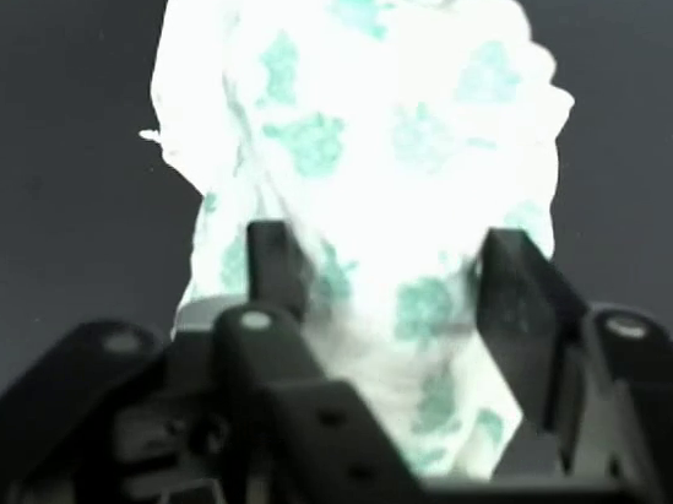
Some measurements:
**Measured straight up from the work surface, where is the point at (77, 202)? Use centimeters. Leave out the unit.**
0.0

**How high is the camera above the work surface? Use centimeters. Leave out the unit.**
35.2

